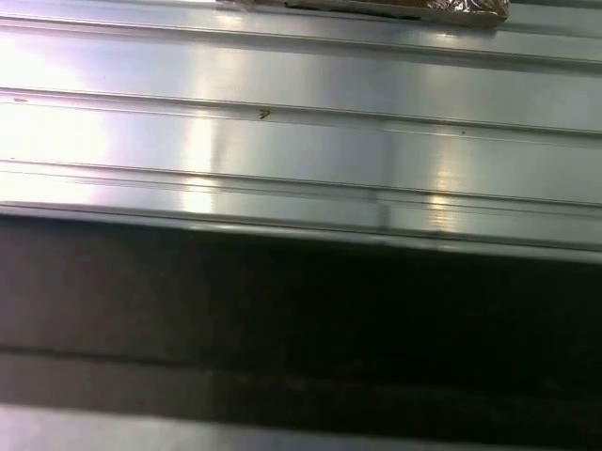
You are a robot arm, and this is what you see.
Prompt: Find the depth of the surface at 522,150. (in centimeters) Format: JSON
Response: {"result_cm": 20.4}

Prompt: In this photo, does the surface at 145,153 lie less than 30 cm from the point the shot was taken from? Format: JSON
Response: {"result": true}

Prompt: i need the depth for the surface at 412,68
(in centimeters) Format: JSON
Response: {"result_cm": 20.8}

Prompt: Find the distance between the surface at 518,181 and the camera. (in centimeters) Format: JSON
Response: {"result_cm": 20.2}

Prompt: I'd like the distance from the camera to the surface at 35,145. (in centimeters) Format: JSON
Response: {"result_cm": 20.4}

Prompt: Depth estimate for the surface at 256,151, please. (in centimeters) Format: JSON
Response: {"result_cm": 20.6}

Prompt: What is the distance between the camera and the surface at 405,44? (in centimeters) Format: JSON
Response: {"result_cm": 20.8}

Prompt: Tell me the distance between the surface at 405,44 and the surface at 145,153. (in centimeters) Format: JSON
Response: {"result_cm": 15.8}

